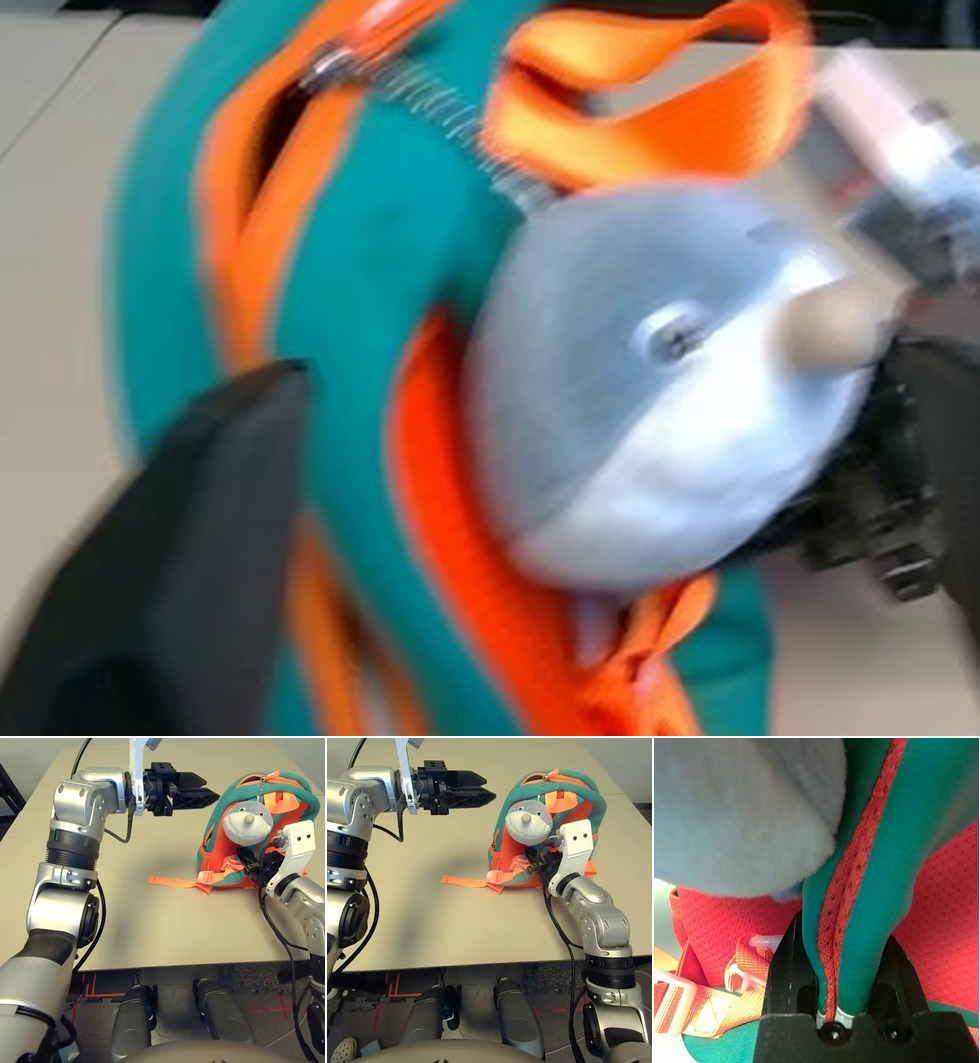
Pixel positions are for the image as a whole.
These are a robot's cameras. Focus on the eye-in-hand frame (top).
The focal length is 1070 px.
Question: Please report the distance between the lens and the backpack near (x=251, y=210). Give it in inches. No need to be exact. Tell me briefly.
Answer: The camera is 8 inches from the backpack near (x=251, y=210).

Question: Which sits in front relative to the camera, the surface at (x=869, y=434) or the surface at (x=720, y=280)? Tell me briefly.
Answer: The closer one is the surface at (x=720, y=280).

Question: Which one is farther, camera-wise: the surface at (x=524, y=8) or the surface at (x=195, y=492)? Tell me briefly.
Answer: The surface at (x=524, y=8) is more distant.

